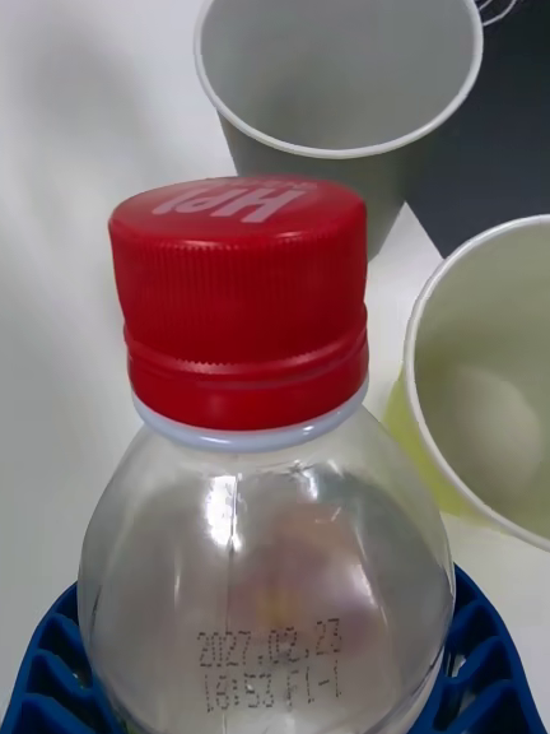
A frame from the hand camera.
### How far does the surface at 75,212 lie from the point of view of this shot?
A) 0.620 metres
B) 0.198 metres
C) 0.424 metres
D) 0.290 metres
A

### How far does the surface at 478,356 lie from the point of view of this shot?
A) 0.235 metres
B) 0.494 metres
B

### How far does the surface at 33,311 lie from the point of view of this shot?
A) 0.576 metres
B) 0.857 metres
A

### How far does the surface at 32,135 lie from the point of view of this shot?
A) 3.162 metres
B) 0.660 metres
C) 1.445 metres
B

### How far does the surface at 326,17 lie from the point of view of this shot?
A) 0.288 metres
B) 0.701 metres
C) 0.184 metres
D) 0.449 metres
D

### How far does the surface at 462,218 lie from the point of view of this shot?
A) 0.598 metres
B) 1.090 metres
A

